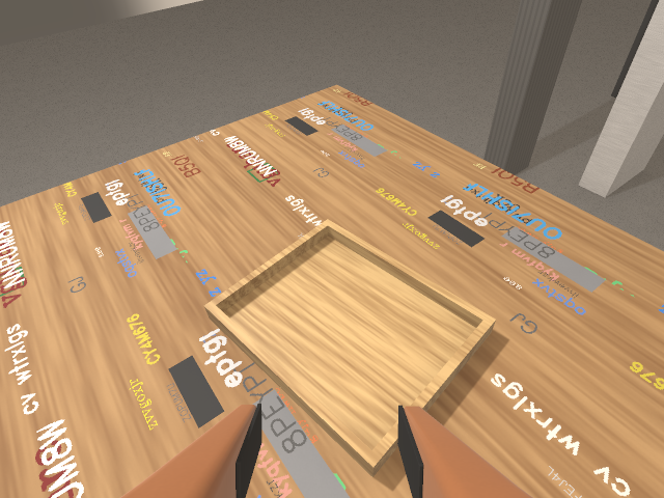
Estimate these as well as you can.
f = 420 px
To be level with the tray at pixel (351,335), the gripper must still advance 107 millimeters.
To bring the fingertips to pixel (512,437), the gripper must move 81 millimeters to the right, 41 millimeters down and 64 millimeters forward.
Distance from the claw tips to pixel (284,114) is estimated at 356 millimeters.
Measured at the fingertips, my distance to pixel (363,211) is 203 millimeters.
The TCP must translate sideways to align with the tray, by 11 millimeters to the right.
